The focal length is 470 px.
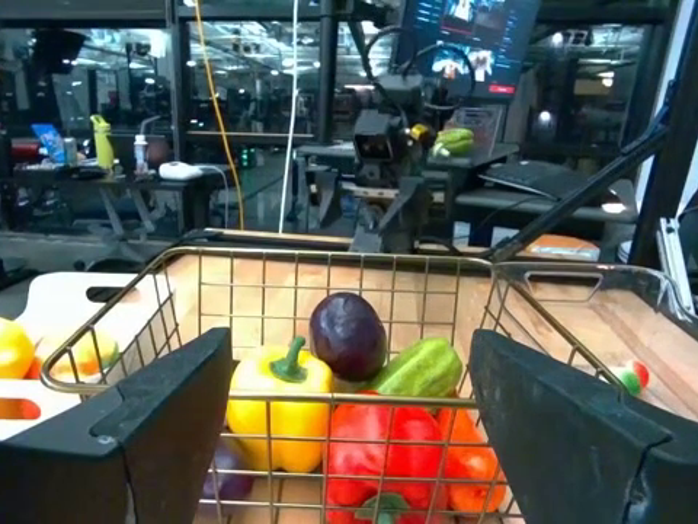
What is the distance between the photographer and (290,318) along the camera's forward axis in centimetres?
55.5

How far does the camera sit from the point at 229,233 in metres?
0.940

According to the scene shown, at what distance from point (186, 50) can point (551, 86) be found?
2.789m

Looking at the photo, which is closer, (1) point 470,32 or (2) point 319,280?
(2) point 319,280

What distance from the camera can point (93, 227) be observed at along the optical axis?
3.581 metres

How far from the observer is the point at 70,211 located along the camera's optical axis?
11.703ft

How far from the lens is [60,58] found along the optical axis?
3.246 metres

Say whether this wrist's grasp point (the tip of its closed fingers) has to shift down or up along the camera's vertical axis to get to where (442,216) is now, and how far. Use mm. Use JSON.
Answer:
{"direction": "up", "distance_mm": 75}

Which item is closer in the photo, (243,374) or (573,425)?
(573,425)

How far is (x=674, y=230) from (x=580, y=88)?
359.8cm

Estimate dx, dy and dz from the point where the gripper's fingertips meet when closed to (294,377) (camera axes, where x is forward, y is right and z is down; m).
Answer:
(0.201, -0.038, 0.057)

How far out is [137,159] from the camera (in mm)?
2369

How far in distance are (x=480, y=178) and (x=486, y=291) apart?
661 millimetres

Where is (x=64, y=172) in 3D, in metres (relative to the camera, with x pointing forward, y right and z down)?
(2.223, -1.412, -0.444)

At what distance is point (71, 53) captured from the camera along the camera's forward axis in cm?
325.2

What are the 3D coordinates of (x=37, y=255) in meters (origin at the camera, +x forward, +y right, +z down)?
(3.201, -2.247, -0.047)

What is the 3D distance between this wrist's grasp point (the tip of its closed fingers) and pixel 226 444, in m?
0.203

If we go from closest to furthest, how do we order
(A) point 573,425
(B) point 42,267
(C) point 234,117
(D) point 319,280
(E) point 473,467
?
(A) point 573,425 → (E) point 473,467 → (D) point 319,280 → (B) point 42,267 → (C) point 234,117

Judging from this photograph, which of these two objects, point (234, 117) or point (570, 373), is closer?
point (570, 373)

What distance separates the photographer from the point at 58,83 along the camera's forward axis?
3287 mm

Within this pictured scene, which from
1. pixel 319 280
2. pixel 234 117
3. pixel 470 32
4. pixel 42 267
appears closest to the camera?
pixel 319 280

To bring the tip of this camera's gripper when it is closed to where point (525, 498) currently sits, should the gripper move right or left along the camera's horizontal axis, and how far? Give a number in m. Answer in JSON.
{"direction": "right", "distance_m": 0.030}

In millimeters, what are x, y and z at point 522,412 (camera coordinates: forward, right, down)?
(86, 31, 27)

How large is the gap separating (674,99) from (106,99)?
3649mm

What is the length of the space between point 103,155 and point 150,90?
130.2 centimetres

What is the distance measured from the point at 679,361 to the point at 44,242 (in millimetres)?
3990

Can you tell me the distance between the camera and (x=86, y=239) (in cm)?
355.3
